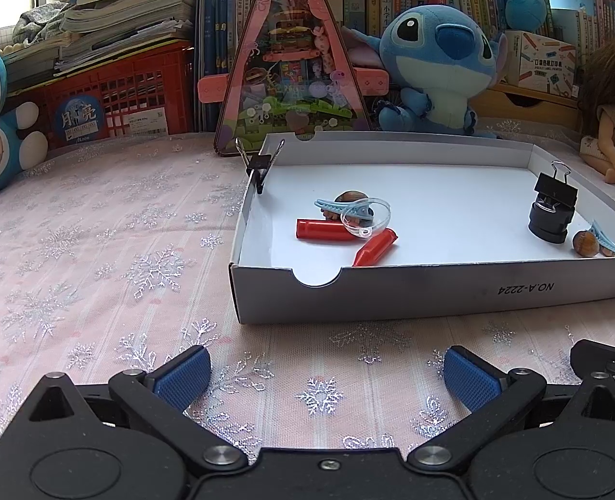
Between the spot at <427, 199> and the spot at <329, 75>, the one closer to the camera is the spot at <427, 199>.
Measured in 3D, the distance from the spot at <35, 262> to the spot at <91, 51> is 341 mm.
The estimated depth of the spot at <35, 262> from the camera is 225 mm.
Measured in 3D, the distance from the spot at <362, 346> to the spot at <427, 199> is 171 mm.
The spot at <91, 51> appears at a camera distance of 382 mm.
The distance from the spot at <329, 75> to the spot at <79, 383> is 376 mm.
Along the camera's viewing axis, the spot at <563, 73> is 432 mm out.
